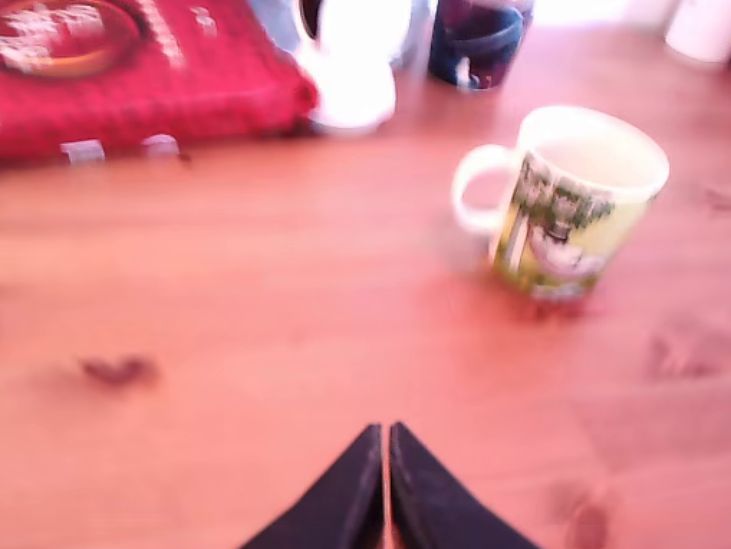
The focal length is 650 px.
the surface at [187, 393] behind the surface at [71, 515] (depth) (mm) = 48
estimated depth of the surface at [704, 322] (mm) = 392
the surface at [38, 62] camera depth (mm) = 411
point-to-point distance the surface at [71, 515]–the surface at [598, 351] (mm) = 271
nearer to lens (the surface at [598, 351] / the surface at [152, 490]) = surface at [152, 490]
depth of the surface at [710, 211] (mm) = 484
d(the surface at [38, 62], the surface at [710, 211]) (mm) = 472
